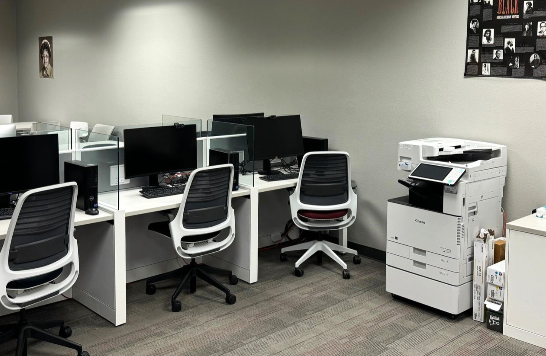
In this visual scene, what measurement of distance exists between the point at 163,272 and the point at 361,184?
182 cm

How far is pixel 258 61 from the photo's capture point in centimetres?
572

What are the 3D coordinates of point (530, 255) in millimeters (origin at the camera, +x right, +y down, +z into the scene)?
(1482, 447, 3395)

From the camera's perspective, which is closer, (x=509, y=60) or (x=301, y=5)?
(x=509, y=60)

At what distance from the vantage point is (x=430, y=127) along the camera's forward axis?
14.8 feet

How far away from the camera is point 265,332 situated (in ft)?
11.6

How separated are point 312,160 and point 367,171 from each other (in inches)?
29.2

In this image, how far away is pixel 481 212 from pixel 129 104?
5.05 m

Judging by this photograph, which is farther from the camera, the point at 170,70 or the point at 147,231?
the point at 170,70

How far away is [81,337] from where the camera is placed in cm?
339

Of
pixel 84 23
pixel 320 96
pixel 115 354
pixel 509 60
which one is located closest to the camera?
pixel 115 354

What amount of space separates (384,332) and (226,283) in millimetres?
1287

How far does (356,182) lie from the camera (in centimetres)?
507

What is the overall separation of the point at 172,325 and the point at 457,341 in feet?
5.61

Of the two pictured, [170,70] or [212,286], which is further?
[170,70]

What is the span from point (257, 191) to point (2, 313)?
1877mm

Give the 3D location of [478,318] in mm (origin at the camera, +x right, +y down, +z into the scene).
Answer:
(1307, 890, 3747)

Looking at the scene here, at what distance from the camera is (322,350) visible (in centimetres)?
331

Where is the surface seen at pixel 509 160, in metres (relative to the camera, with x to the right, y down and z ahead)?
(1.65, -0.12, 4.08)

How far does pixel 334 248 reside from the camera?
4.83 meters

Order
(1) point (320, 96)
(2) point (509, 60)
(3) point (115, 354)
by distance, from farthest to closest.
(1) point (320, 96)
(2) point (509, 60)
(3) point (115, 354)

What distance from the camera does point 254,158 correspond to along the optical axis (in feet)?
15.0

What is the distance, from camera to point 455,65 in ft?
14.1
